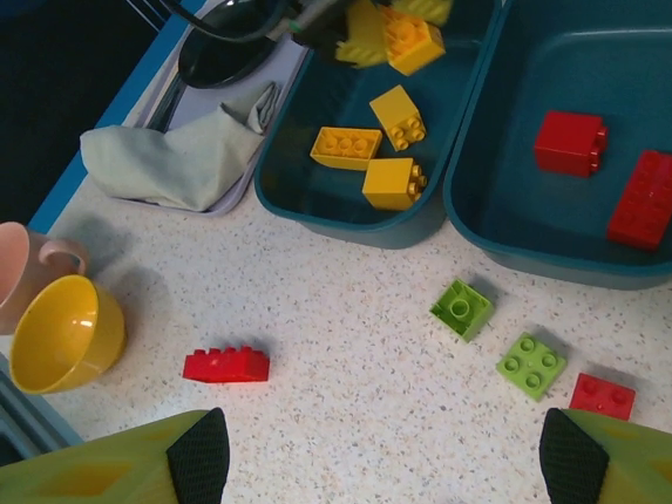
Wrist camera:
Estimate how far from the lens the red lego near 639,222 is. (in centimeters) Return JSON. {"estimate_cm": 29.5}
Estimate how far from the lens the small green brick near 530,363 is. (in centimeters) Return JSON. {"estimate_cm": 28.9}
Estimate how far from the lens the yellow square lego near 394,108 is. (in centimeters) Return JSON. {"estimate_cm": 39.3}
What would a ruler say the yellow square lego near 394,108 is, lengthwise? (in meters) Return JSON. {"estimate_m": 0.049}
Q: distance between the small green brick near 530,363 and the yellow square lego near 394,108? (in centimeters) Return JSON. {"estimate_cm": 23.6}
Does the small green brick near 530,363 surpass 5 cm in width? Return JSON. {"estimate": false}
